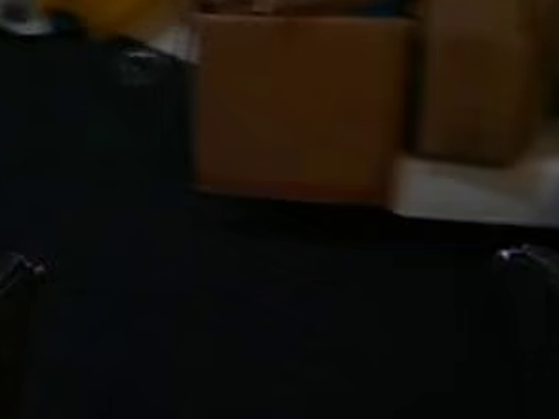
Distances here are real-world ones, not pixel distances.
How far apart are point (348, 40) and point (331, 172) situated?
0.167 meters

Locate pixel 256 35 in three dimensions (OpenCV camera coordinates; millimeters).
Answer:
(-27, -204, 906)

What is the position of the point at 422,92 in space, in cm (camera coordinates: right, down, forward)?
(16.5, -13.7, 91.6)

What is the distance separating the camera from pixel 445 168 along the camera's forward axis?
0.955 m

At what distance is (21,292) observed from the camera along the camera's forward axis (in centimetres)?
9.9

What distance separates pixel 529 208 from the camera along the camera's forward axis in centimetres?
93.7

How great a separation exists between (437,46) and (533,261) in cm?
81.2

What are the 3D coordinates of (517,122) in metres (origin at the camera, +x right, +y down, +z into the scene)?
(0.267, -0.099, 0.900)

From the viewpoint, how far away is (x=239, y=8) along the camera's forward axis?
35.54 inches

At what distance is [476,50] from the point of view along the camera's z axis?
34.24 inches

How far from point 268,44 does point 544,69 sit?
319 mm

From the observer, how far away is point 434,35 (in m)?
0.880

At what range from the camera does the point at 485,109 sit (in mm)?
898

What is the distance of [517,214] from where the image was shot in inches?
37.09

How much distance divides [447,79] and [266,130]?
0.725 ft

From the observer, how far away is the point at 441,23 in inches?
34.39
